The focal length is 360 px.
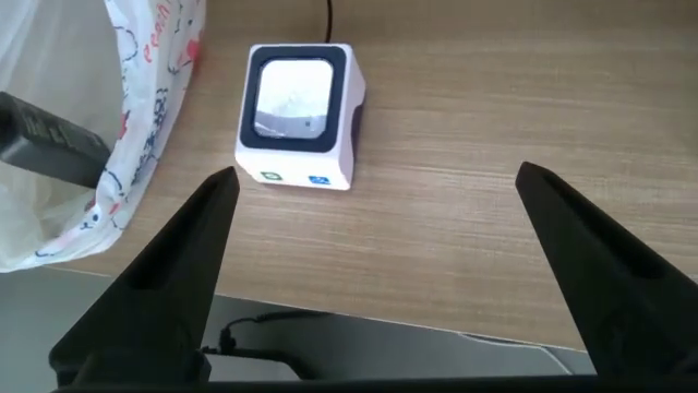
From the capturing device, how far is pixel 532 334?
0.267 m

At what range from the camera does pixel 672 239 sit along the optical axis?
0.267m

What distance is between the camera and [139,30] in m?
0.332

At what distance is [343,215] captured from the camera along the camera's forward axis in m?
0.323

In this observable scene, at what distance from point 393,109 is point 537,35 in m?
0.155

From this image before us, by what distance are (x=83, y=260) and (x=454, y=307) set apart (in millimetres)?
361

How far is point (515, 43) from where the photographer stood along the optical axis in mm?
340

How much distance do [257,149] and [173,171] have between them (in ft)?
0.427

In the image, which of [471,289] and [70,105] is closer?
[471,289]

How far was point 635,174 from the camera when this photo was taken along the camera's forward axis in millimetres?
285

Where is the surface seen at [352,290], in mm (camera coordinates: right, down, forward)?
(5, 81, 302)

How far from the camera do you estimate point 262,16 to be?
16.17 inches

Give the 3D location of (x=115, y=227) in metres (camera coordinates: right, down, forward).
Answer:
(-0.234, 0.033, 0.357)

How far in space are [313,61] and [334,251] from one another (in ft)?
0.543

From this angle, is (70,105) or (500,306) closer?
(500,306)

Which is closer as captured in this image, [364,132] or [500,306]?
[500,306]

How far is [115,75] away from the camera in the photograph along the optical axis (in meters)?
0.415

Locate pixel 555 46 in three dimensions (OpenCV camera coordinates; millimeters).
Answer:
(196, -140, 331)

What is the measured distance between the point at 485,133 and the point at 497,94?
0.137ft

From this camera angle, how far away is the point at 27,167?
1.081 ft

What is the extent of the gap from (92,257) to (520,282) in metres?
0.402
